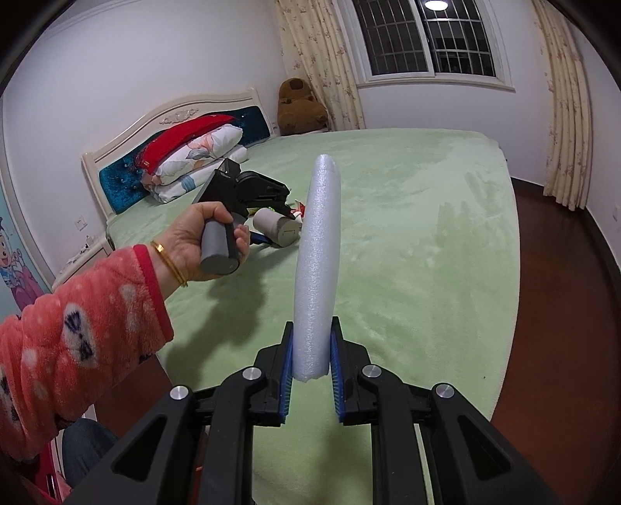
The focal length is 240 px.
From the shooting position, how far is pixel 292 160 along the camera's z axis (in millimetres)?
1020

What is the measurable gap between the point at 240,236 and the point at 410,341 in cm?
20.5

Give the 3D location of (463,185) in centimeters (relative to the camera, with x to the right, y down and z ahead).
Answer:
(34.6, -19.4, 44.4)

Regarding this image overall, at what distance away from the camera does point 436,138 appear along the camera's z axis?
3.001 ft

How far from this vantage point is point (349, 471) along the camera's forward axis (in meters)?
0.131

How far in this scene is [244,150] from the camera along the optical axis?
1.435 meters

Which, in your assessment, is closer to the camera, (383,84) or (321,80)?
(383,84)

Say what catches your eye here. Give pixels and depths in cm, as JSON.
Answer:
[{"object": "red pillow", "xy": [174, 142], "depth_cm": 106.9}, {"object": "brown plush toy", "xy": [299, 104], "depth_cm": 203.7}, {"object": "white foam tube", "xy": [316, 252], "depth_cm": 11.9}, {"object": "cup", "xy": [278, 230], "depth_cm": 37.6}]

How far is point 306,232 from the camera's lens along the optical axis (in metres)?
0.128

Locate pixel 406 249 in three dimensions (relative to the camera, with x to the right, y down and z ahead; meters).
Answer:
(0.129, -0.029, 0.312)

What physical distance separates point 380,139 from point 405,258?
1.026 m

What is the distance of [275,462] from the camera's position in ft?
0.476

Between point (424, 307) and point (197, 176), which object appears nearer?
point (424, 307)

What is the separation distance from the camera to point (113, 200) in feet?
3.927

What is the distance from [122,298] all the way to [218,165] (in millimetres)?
1407

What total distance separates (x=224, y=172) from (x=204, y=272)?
0.445 ft

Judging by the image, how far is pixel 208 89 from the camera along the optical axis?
155.0 centimetres

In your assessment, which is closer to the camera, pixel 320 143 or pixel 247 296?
pixel 247 296
